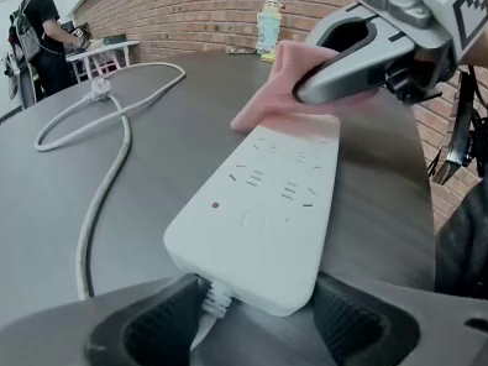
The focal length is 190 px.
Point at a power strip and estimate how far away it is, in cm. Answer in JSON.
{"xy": [262, 198], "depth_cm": 12.0}
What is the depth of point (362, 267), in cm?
12.0
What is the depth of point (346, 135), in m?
0.251
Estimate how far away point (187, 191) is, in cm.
15.6
